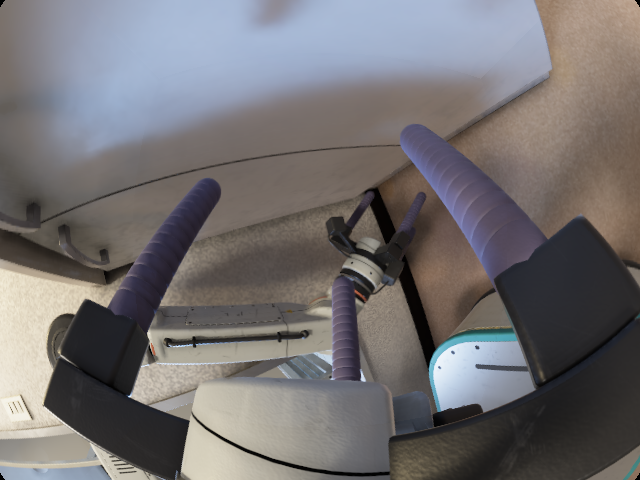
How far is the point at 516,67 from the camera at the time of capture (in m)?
0.172

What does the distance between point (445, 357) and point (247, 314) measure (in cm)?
35.0

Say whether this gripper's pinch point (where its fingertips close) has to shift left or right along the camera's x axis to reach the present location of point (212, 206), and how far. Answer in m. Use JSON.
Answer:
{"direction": "left", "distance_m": 0.056}

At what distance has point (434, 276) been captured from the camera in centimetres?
64.0

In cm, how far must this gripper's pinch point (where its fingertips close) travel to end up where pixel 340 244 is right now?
27.3

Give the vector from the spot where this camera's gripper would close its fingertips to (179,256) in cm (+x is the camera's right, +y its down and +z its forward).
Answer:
(-5.7, 2.5, -5.5)

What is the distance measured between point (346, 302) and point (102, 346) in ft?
0.452

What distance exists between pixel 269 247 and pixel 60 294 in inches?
20.67

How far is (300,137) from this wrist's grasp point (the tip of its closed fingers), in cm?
13.4

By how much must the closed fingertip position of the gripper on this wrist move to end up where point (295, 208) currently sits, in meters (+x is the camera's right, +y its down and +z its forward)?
(-0.056, -0.053, 0.397)

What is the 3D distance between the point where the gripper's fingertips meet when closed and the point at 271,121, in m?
0.107

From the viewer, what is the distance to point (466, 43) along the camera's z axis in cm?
13.3

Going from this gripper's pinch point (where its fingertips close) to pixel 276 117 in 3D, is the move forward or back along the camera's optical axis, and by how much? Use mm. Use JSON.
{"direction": "forward", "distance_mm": 46}

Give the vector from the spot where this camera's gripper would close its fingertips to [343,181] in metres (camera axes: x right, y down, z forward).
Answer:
(0.047, -0.099, 0.328)

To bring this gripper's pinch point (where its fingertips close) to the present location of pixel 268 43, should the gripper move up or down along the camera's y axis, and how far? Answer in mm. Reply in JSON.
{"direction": "up", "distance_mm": 97}

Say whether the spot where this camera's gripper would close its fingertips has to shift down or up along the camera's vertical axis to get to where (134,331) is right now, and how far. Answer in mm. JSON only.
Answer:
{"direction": "down", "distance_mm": 46}

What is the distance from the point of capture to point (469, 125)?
418 mm

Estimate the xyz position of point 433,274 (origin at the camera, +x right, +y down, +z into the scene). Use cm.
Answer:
(33.3, 10.1, 64.2)

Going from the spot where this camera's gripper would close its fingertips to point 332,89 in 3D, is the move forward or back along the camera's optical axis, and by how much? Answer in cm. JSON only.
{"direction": "forward", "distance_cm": 3.3}

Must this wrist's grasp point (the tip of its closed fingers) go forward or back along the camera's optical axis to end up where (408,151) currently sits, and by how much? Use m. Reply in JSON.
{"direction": "back", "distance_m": 0.047}
